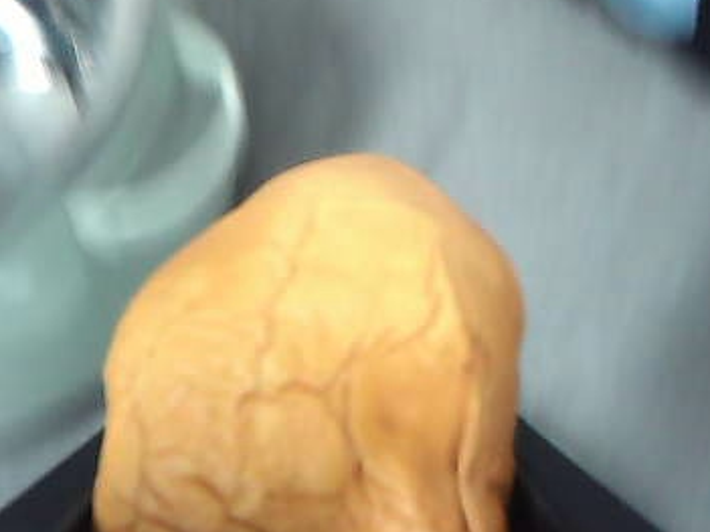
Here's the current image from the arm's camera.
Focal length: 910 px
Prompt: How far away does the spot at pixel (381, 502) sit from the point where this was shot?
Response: Approximately 8.4 cm.

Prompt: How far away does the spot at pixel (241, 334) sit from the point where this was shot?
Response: Approximately 8.8 cm.

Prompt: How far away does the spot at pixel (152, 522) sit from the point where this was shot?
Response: Approximately 8.5 cm.

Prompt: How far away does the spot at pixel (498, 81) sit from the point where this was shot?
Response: Approximately 41.1 cm.

